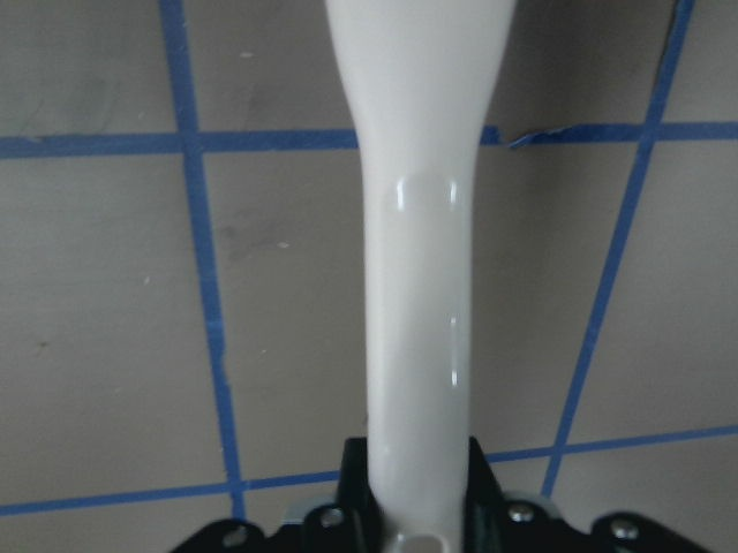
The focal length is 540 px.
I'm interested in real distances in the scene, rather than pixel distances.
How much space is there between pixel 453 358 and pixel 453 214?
1.22 inches

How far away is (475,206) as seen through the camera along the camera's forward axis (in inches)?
11.53

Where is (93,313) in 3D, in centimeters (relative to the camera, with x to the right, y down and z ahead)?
(-15.0, 1.9, 29.1)

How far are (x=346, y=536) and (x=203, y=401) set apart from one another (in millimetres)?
247

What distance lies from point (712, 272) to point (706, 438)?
0.17 metres

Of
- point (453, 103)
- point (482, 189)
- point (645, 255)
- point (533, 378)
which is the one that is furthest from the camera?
point (533, 378)

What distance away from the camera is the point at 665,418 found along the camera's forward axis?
1.330 ft

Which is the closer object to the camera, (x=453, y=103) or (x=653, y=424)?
(x=453, y=103)

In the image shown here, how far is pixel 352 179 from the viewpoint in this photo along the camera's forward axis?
10.83 inches

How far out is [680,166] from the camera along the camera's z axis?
0.30 m

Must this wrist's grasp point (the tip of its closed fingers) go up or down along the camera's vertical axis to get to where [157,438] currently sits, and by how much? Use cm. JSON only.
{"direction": "down", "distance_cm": 4.4}

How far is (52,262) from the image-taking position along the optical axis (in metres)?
0.27

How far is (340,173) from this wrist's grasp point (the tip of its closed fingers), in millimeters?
160

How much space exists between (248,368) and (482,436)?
17.6 centimetres

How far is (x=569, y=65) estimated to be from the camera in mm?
261

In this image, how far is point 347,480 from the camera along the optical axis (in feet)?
0.43

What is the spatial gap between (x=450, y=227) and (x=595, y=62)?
0.20 m

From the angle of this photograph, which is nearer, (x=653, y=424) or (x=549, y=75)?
(x=549, y=75)

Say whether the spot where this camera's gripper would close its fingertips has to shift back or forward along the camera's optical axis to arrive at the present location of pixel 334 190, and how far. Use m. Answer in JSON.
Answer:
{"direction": "forward", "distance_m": 0.116}

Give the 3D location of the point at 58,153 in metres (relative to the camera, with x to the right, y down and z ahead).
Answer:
(-0.145, -0.058, 0.248)

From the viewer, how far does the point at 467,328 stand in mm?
119

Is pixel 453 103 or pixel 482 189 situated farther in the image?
pixel 482 189

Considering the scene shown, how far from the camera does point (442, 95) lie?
103mm

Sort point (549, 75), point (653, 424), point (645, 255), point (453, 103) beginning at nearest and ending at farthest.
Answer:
point (453, 103)
point (549, 75)
point (645, 255)
point (653, 424)

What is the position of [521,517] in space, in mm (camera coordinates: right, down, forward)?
(31, 50, 111)

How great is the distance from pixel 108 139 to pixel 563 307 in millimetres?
271

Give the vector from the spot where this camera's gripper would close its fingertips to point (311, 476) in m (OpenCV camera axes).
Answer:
(-0.054, 0.083, 0.218)
